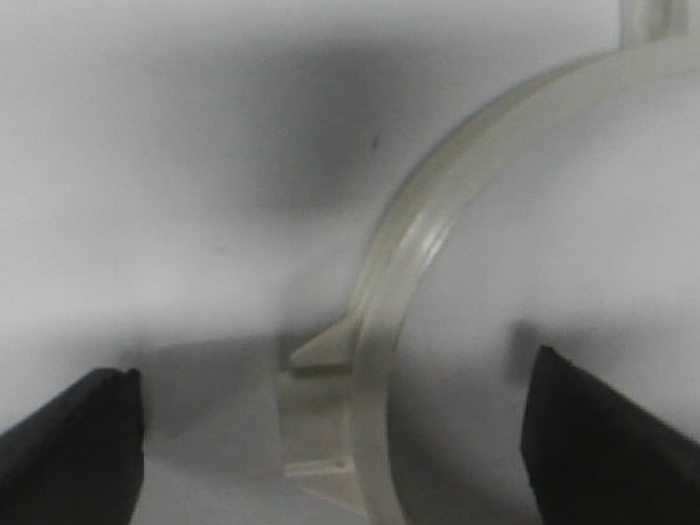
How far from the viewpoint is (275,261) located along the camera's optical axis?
0.131 metres

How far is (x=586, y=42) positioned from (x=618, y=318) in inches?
2.12

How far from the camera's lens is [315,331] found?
0.438ft

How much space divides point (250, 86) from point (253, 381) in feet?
0.181

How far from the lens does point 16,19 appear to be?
0.389 feet

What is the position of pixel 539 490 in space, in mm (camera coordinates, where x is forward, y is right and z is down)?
(117, 31, 37)

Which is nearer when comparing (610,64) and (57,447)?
(57,447)

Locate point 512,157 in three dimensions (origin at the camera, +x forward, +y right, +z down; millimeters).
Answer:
(114, 26, -17)

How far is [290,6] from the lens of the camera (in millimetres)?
124

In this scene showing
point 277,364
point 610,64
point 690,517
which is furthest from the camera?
point 277,364

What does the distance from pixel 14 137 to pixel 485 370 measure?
0.318ft

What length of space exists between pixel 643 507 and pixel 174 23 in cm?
10.4

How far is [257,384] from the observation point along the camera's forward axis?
134mm

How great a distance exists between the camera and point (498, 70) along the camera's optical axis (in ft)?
0.425

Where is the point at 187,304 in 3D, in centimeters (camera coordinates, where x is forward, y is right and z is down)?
(13.0, -3.0, 0.8)

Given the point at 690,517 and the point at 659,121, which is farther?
the point at 659,121

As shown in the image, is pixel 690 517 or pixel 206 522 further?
pixel 206 522

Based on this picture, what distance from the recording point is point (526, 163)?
13.3 centimetres

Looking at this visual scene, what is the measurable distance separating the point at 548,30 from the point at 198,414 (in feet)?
0.318

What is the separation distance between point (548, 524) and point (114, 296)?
0.084 m

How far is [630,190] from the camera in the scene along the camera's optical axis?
0.137 m

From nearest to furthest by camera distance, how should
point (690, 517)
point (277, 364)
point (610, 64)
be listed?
point (690, 517) < point (610, 64) < point (277, 364)

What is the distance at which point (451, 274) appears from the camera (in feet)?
0.443
